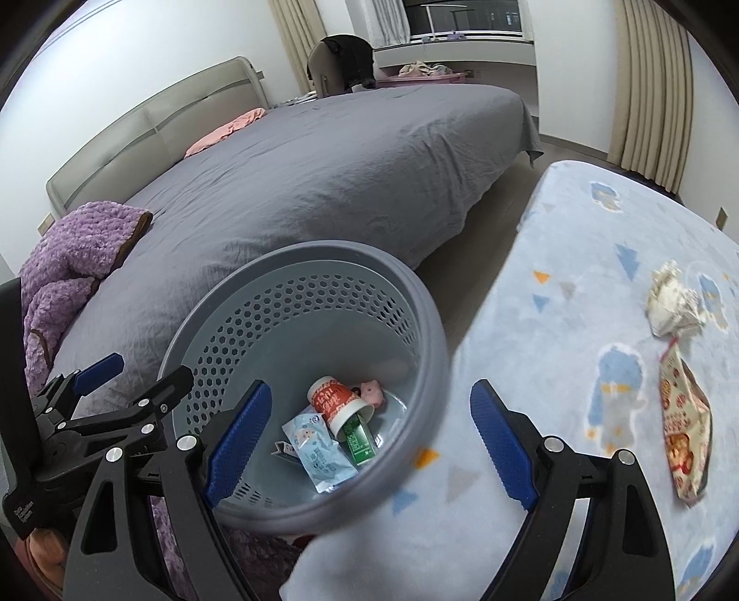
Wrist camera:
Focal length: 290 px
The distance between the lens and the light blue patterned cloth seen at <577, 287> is 19.9 centimeters.
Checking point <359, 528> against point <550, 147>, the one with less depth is point <359, 528>.
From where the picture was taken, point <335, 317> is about 34.5 centimeters away.
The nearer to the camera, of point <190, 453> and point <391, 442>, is point <190, 453>.
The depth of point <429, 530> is 12.3 centimeters.
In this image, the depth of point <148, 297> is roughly 30.5 centimeters.
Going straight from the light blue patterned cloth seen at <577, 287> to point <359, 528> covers 24.7 centimeters.
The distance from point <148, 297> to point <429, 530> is 41.5 centimeters.
